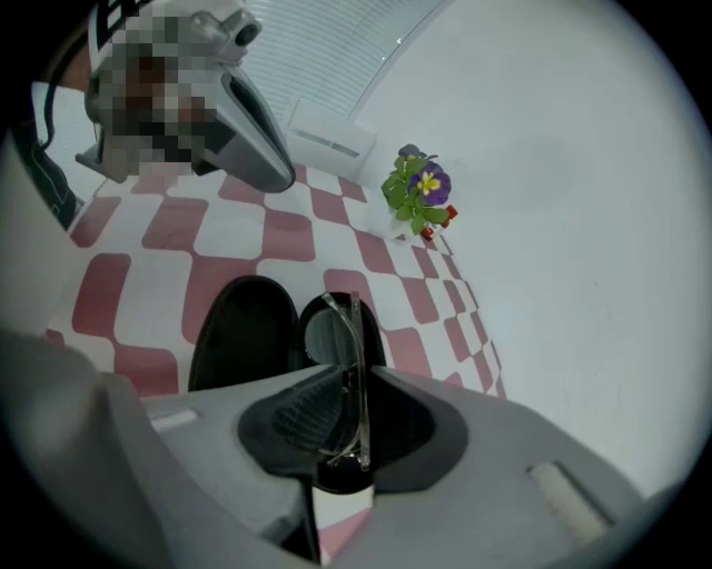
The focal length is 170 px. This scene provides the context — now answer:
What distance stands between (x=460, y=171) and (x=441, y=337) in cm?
54.8

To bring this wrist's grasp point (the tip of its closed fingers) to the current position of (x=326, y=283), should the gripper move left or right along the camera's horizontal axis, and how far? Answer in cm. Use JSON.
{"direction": "left", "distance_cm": 2.8}

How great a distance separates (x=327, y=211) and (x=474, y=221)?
44.1 centimetres

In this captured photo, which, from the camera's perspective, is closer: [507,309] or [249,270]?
[249,270]

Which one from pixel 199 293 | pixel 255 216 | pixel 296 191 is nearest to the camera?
pixel 199 293

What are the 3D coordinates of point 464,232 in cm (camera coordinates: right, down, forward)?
(33.4, -16.4, 45.6)

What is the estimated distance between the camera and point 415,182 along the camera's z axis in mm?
187

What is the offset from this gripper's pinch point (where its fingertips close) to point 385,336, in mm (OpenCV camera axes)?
(43, 10, 96)

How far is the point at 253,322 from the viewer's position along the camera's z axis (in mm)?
130

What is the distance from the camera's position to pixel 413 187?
19.0 centimetres

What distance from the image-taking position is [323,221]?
242 mm

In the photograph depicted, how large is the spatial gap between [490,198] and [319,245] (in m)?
0.509

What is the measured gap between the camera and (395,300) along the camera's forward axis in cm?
24.2

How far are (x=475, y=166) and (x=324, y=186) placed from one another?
49.3 cm

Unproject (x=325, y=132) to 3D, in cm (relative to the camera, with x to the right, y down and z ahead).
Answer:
(-11.8, -58.4, 50.5)

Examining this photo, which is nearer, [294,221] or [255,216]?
[255,216]

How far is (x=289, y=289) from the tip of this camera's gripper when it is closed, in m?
0.101

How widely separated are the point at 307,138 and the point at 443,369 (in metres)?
0.808

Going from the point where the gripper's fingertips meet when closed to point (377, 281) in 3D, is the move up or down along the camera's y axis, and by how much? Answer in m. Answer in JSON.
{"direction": "up", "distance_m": 0.059}

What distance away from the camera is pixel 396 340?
0.686 feet

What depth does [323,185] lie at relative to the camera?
291mm

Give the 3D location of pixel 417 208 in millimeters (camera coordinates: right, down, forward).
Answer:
(82, -104, 207)

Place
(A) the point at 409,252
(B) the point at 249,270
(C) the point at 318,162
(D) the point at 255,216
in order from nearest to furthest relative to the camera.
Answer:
1. (B) the point at 249,270
2. (D) the point at 255,216
3. (A) the point at 409,252
4. (C) the point at 318,162

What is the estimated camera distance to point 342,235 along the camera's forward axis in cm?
24.9

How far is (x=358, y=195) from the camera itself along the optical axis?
341mm

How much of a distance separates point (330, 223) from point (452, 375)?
31.2cm

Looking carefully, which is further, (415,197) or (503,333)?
(503,333)
